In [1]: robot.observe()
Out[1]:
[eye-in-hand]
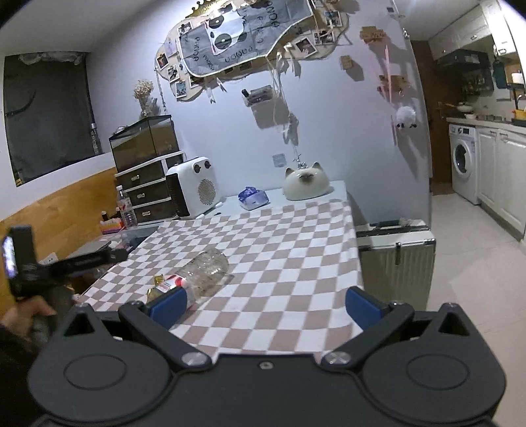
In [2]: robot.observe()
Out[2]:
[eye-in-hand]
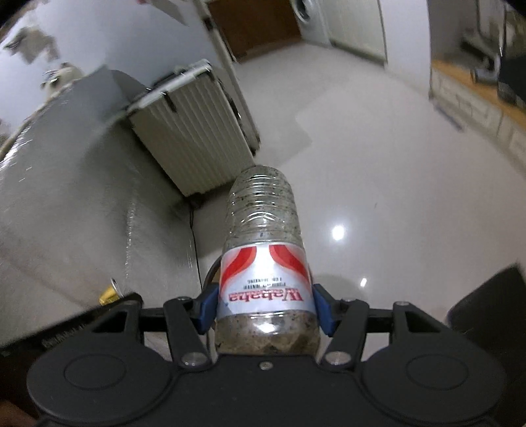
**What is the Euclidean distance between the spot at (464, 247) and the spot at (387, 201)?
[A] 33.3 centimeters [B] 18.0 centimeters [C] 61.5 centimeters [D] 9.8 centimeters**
[A] 33.3 centimeters

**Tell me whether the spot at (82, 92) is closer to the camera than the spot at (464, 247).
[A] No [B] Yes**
[B] Yes

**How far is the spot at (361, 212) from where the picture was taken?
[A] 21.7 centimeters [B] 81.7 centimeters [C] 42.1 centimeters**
[B] 81.7 centimeters

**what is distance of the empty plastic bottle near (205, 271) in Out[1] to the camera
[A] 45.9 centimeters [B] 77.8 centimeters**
[A] 45.9 centimeters

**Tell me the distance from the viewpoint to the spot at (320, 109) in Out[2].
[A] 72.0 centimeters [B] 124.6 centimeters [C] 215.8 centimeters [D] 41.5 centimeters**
[B] 124.6 centimeters

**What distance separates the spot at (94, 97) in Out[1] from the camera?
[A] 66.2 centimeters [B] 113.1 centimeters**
[B] 113.1 centimeters

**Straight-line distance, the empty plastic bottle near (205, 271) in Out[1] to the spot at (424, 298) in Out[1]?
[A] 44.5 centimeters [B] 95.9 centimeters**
[B] 95.9 centimeters

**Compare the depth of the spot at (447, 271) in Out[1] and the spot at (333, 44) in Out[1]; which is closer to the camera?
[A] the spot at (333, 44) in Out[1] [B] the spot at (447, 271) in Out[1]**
[A] the spot at (333, 44) in Out[1]

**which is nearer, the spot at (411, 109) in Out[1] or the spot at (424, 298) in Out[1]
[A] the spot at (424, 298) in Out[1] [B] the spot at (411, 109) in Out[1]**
[B] the spot at (411, 109) in Out[1]

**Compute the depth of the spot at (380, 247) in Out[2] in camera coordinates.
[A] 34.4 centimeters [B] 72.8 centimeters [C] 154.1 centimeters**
[B] 72.8 centimeters

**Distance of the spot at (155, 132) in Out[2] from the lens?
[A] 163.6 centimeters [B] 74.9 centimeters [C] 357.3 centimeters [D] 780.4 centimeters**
[B] 74.9 centimeters

